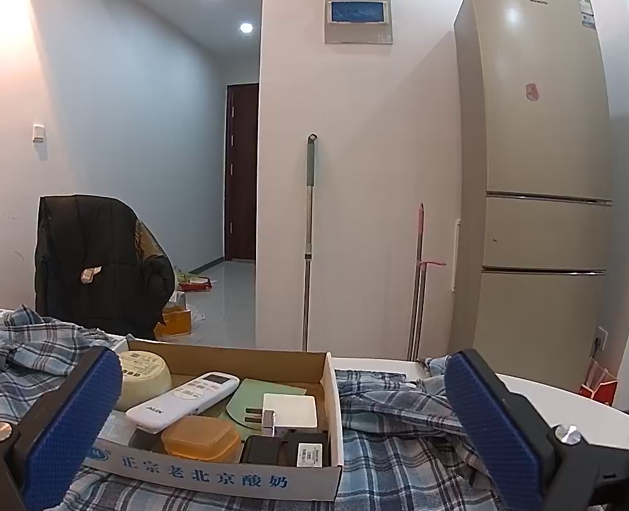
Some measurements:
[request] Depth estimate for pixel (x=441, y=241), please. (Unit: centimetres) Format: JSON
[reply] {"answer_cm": 168.9}
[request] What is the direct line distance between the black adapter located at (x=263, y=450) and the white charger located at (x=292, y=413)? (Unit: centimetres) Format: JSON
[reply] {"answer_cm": 6.5}
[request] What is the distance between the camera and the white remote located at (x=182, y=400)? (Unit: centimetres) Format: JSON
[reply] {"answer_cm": 31.8}
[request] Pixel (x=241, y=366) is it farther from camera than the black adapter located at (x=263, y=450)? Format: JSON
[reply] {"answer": true}
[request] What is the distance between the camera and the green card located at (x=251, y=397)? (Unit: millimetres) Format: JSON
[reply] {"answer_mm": 375}
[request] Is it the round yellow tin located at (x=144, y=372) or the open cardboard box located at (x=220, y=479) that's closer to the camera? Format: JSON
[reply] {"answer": "open cardboard box"}
